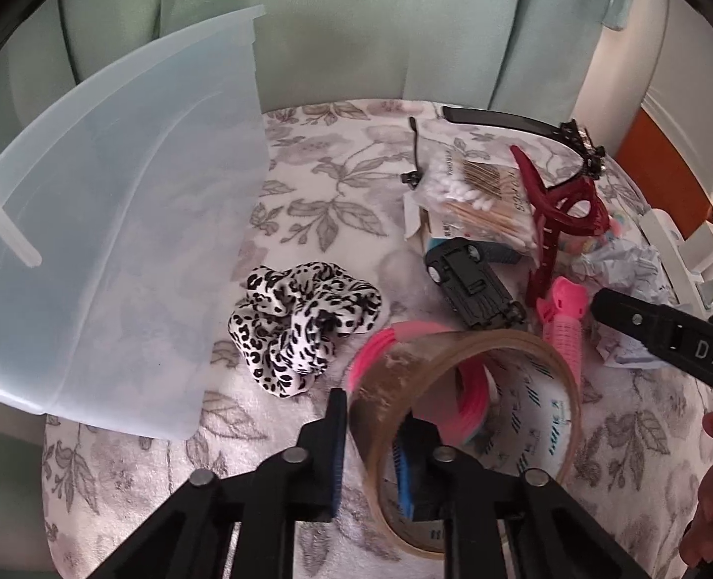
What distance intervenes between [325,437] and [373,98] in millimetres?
374

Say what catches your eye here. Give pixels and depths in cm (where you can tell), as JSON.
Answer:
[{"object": "leopard scrunchie", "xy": [301, 321], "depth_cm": 12.3}, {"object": "clear tape roll", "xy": [469, 424]}, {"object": "clear plastic container", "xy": [118, 237]}, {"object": "pink coil", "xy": [469, 390], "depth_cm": 13.0}, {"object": "black headband", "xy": [523, 128], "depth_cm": 11.4}]

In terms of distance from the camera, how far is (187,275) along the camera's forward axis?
148 mm

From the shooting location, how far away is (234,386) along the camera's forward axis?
0.534 ft

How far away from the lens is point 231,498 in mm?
60

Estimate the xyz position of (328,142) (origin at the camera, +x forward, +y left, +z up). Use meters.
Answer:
(0.297, 0.030, 0.158)

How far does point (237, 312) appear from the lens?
0.517 feet

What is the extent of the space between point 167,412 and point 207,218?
4.43 inches

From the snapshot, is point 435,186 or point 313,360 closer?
point 313,360

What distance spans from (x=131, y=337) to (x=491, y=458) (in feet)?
0.58

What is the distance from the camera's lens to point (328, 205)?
0.782ft

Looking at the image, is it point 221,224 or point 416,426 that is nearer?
point 416,426

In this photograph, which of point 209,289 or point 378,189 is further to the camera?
point 378,189

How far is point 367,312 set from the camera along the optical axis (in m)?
0.14

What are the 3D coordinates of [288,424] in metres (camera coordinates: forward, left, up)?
(0.149, 0.037, -0.072)

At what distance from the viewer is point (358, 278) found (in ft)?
0.65

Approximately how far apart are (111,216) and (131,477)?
6.49 inches

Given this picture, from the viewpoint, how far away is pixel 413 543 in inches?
2.99
